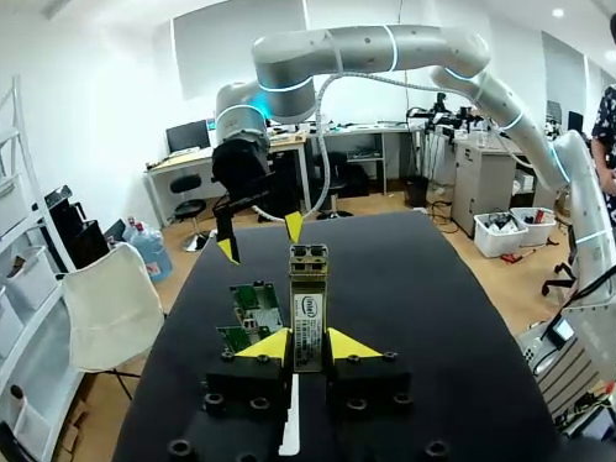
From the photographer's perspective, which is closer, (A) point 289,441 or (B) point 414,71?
(A) point 289,441

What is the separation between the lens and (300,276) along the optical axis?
0.366ft

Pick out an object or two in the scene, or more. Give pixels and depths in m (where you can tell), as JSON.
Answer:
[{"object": "black table", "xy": [431, 302], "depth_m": 0.455}, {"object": "optical module", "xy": [309, 289]}]

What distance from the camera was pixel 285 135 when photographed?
265.5 centimetres

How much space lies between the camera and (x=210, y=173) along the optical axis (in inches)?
119.53

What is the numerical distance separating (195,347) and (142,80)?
322.4cm

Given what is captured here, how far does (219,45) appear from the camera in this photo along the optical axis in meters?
2.365

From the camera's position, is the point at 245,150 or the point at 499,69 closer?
the point at 245,150

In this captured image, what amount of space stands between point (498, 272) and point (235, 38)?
3454 mm

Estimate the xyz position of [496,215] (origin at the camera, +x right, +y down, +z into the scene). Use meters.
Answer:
(1.510, -0.127, 1.678)

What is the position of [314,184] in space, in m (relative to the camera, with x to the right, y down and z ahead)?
(0.062, -0.462, 2.570)

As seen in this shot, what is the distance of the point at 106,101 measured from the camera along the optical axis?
1.747 metres

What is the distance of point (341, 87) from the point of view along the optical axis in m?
2.579

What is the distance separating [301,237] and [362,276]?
233 mm

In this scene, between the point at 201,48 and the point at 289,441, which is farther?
the point at 201,48

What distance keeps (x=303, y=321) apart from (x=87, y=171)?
2.511m

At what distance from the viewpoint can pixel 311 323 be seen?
0.110m

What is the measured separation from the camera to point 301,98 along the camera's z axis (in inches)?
16.61
